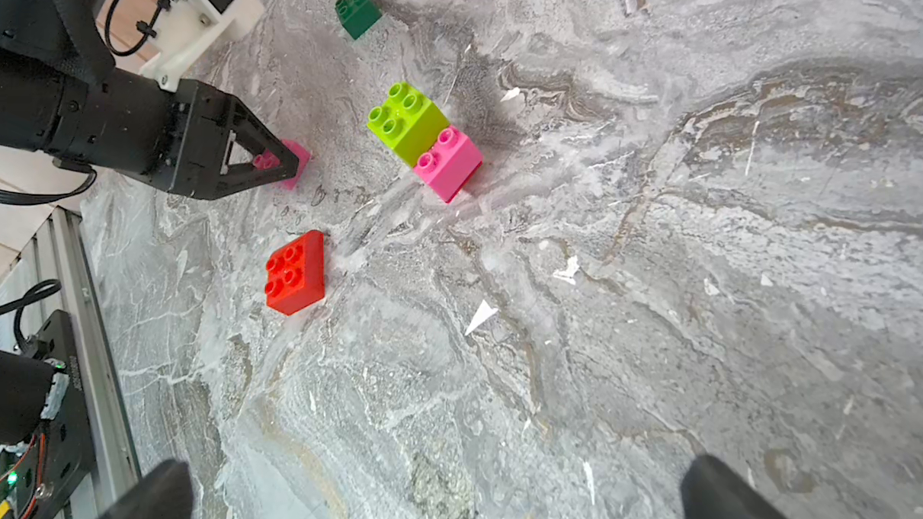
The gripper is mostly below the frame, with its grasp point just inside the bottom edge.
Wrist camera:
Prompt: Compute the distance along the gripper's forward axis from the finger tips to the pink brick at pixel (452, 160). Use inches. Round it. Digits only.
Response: 8

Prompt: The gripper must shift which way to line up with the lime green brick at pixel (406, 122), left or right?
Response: left

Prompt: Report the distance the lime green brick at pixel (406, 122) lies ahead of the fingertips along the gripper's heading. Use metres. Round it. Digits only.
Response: 0.20

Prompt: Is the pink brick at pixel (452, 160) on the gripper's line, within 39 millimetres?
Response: yes

